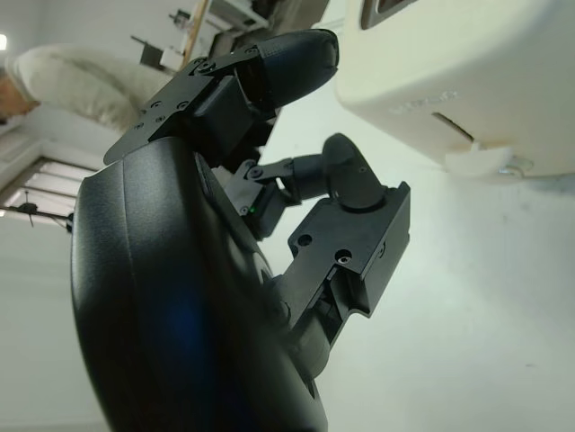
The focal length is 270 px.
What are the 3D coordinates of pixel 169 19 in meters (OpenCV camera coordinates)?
(-1.094, -1.875, 2.630)

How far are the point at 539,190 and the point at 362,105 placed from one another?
0.154 metres

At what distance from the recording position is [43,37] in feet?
8.589

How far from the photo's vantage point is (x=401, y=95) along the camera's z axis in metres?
0.134

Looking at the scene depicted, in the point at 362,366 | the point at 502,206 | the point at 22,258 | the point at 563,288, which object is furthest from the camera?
the point at 22,258

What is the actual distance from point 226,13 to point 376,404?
3.041m

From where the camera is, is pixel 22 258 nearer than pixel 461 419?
No

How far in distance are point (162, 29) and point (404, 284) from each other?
330.4cm

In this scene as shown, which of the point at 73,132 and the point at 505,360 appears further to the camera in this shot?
the point at 73,132

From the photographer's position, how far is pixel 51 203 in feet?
9.561

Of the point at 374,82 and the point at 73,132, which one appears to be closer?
the point at 374,82

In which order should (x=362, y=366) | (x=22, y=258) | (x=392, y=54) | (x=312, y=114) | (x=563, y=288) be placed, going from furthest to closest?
1. (x=22, y=258)
2. (x=312, y=114)
3. (x=362, y=366)
4. (x=563, y=288)
5. (x=392, y=54)

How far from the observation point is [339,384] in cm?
29.3

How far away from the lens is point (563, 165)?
0.527 ft

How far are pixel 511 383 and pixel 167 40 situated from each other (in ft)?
11.061

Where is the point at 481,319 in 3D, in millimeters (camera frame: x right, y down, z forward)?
(155, 85, 203)

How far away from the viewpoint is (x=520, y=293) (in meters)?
0.187

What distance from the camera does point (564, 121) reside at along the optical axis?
126 millimetres

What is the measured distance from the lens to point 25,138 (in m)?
3.235

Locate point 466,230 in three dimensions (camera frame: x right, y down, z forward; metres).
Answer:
(0.160, 0.019, 0.227)

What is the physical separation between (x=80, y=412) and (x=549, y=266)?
7.824 ft

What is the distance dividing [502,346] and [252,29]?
305.8 centimetres

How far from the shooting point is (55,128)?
3323 mm
